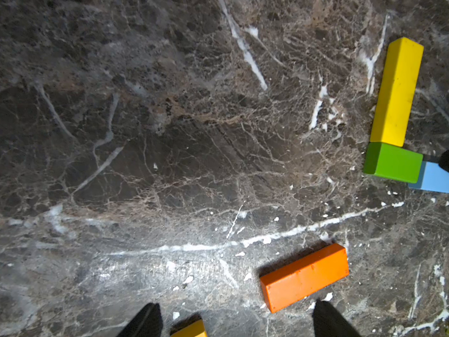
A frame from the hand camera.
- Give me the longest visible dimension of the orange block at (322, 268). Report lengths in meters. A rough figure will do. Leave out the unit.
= 0.09
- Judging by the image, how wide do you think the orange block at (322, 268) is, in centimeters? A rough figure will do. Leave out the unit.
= 3
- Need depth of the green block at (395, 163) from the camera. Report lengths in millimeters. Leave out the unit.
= 215
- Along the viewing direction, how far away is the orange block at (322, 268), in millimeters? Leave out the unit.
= 208
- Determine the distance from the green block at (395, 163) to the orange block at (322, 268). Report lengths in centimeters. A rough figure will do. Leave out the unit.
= 12
